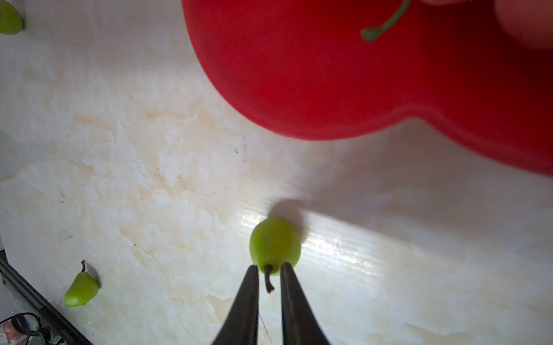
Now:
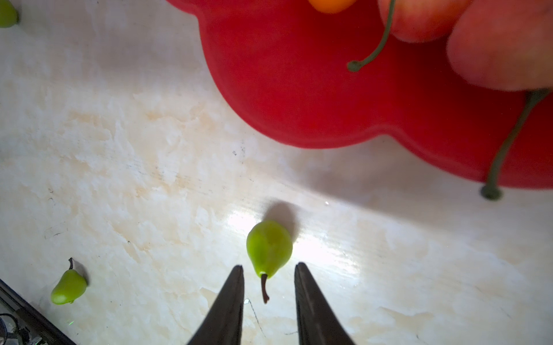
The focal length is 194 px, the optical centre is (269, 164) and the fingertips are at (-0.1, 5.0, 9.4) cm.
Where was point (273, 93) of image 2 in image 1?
[271, 76]
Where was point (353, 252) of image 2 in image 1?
[372, 261]
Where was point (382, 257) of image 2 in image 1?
[407, 267]
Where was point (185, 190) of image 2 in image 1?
[187, 191]
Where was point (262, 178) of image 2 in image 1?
[266, 177]
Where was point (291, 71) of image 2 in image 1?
[293, 51]
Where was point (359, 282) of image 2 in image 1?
[380, 294]
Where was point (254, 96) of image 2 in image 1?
[248, 81]
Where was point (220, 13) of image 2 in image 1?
out of view
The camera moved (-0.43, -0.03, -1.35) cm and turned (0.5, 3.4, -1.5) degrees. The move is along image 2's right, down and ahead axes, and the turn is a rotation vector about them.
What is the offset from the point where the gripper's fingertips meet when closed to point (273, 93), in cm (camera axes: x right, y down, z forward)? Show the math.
Same point in image 1: (271, 76)
Lens distortion: small
Without the rotation = (271, 76) rotated by (-0.5, -3.4, 1.5) degrees = (262, 78)
Parallax in y = 78 - 93 = -15 px
Pixels from centre = 78 - 164 = -86 px
Depth = (focal length * move down - pixels from centre * move ahead) / parallax = (194 * (-0.03) - (-86) * (-1.35)) / (-15) = (-5.82 - 116.1) / (-15) = -121.92 / (-15) = 8.1 cm
Right of the camera: about 0.2 cm
Down from the camera: about -2.8 cm
Offset = (right, down, depth) - fingertips = (0.2, -2.8, 8.1) - (-0.1, 5.0, 9.4) = (0.3, -7.8, -1.3) cm
Would closing now pinch that exact spot? no
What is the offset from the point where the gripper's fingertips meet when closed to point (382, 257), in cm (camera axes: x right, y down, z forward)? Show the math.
Same point in image 1: (407, 267)
Lens distortion: small
Without the rotation = (407, 267) rotated by (-0.5, -3.4, 1.5) degrees = (388, 268)
Parallax in y = 268 - 257 = 11 px
Pixels from centre = 268 - 164 = 104 px
Depth = (focal length * move down - pixels from centre * move ahead) / parallax = (194 * (-0.03) - 104 * (-1.35)) / 11 = (-5.82 - (-140.4)) / 11 = 134.58 / 11 = 12.2 cm
Right of the camera: about 7.2 cm
Down from the camera: about 5.5 cm
Offset = (right, down, depth) - fingertips = (7.2, 5.5, 12.2) - (-0.1, 5.0, 9.4) = (7.3, 0.5, 2.8) cm
Would closing now pinch that exact spot? no
